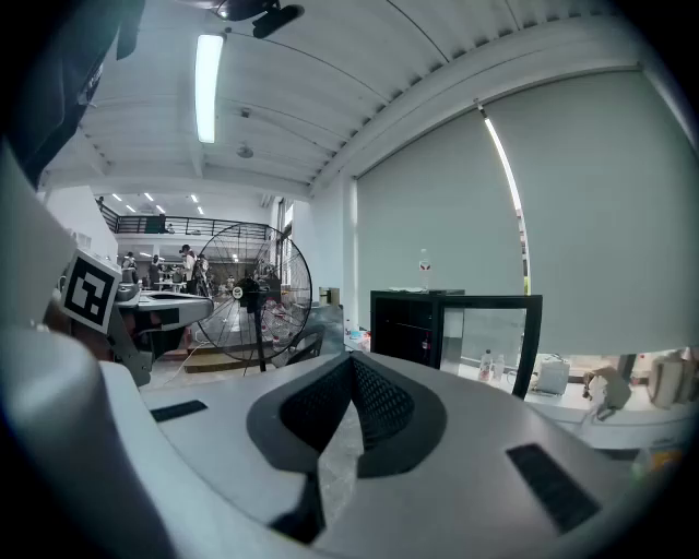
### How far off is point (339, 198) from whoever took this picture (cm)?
about 239.1 centimetres

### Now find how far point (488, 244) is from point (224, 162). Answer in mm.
about 3830 millimetres

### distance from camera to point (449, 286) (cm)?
about 128.1 centimetres

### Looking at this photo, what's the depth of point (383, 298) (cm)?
about 90.8 centimetres

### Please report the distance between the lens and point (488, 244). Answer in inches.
about 40.1 inches

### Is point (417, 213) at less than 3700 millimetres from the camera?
yep

